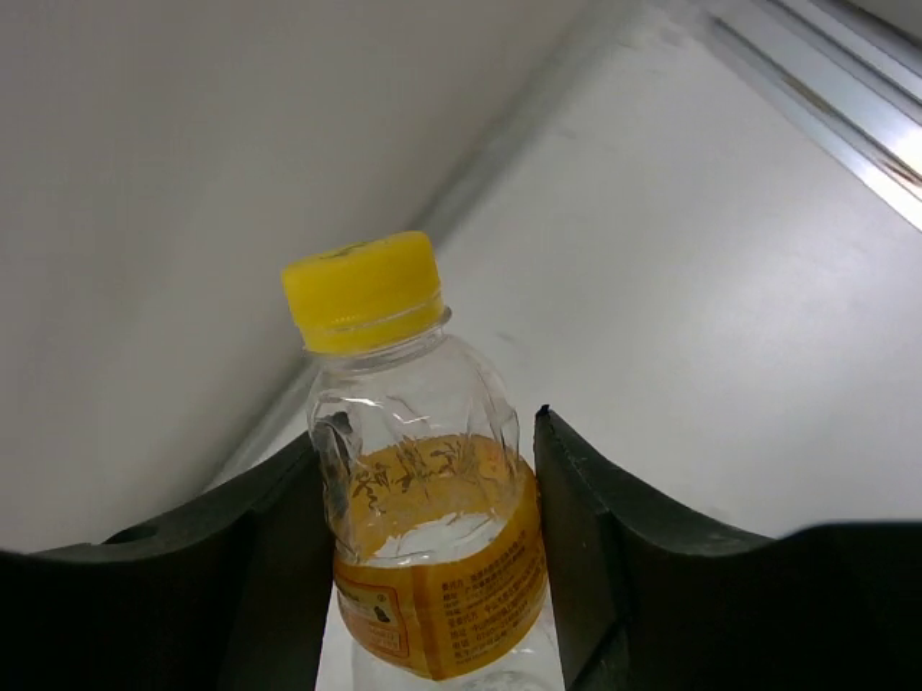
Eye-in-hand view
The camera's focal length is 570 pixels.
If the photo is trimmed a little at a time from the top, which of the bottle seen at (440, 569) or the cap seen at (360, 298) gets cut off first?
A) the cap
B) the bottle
A)
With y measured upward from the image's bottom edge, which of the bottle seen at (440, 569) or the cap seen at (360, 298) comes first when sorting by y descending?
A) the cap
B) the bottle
A)
